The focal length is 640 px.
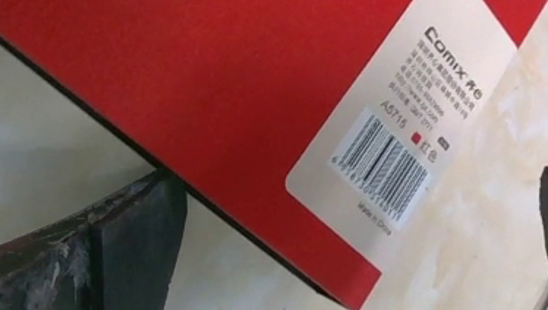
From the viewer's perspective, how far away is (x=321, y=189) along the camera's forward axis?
0.16m

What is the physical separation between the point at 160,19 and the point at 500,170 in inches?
5.54

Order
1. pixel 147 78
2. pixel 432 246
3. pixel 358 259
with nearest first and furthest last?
pixel 147 78, pixel 358 259, pixel 432 246

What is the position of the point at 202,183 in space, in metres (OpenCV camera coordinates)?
(-0.015, 0.006, 0.142)

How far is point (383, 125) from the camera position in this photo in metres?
0.16

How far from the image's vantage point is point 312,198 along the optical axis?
0.15m

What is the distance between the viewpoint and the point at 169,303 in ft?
0.54

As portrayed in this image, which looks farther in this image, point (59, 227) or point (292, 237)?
point (292, 237)

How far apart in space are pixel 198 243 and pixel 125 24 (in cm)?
6.0

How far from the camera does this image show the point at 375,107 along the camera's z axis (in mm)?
162

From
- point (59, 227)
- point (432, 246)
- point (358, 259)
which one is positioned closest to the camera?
point (59, 227)

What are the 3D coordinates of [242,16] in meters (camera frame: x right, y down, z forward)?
(-0.007, -0.031, 0.142)

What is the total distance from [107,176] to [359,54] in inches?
2.59

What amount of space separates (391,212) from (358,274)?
1.8 centimetres

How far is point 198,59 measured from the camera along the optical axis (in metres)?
0.14

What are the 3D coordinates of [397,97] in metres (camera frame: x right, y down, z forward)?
(0.033, -0.015, 0.164)

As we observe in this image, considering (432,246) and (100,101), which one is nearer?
(100,101)

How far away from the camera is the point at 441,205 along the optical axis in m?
0.21

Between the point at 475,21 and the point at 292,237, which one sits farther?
the point at 475,21

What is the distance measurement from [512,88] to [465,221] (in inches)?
2.01

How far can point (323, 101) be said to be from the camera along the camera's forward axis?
0.15m

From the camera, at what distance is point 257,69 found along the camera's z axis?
0.14m
